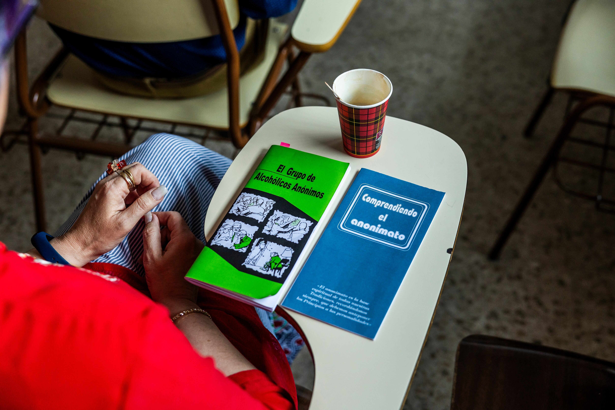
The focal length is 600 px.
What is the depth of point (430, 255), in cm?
67.7
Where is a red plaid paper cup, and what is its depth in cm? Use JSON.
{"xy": [361, 110], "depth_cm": 69.4}
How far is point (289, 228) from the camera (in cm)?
70.0
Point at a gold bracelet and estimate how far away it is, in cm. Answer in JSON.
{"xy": [189, 312], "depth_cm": 70.5}
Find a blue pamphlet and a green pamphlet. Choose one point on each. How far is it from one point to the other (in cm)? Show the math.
Blue pamphlet: pixel (364, 253), depth: about 67.6 cm
Green pamphlet: pixel (269, 226), depth: about 70.2 cm
Gap across the image: about 11.3 cm
Depth gap = 70.2 - 67.6 = 2.6 cm
Distance = sqrt(gap across the image^2 + depth gap^2) = sqrt(11.3^2 + 2.6^2) = 11.6 cm
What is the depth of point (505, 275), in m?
1.27
